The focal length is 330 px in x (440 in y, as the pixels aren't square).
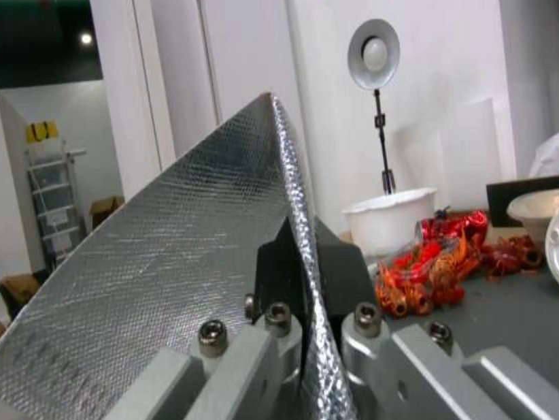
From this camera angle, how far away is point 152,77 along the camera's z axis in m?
1.158

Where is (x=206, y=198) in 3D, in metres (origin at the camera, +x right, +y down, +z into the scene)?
(-0.038, -0.004, 0.172)

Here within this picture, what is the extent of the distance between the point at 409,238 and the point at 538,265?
0.266m

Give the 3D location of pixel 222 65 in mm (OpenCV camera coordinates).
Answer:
(-254, -481, 1477)

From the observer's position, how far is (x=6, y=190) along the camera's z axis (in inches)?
114.79

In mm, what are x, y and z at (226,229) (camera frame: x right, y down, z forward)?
(-29, 8, 175)

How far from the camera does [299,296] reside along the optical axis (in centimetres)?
10.7

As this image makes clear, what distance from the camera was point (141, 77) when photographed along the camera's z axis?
113.3 centimetres

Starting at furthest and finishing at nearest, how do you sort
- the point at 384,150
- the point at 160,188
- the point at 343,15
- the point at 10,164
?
the point at 10,164
the point at 343,15
the point at 384,150
the point at 160,188

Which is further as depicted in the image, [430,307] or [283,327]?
[430,307]

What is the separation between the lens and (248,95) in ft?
4.932

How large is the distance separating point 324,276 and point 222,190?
7.9cm

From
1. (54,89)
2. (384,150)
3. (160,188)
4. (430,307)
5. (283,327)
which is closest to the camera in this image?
(283,327)

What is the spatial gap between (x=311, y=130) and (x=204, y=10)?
62.3cm

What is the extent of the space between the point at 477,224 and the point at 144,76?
1.050 m

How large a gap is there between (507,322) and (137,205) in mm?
412

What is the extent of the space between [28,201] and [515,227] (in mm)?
3944

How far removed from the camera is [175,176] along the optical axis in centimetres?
16.8

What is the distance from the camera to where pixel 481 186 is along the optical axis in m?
0.872

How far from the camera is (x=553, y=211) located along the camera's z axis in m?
0.570

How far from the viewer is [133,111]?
1.206 m

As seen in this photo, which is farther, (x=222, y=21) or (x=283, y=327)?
(x=222, y=21)

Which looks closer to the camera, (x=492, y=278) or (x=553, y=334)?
(x=553, y=334)
